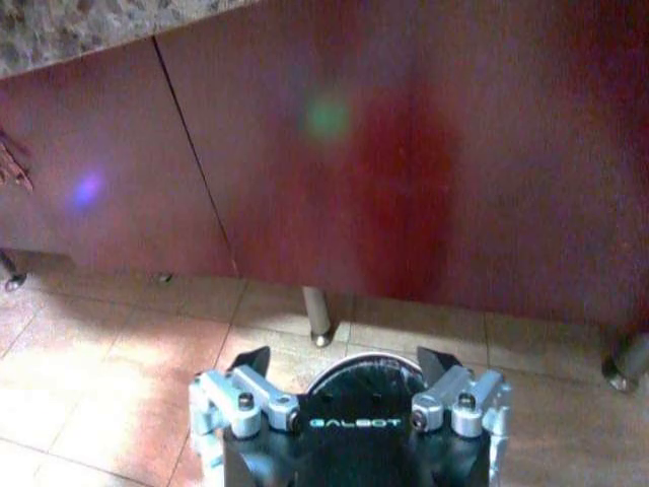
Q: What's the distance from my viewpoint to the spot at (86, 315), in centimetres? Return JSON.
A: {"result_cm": 94.1}
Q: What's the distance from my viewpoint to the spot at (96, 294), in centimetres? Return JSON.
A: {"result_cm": 97.8}
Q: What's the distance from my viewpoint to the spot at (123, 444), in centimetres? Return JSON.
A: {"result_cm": 72.6}
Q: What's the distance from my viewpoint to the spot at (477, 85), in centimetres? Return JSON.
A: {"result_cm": 35.9}
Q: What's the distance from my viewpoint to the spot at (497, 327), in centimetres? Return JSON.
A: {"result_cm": 76.1}
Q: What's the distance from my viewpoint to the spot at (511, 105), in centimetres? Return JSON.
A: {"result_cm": 36.1}
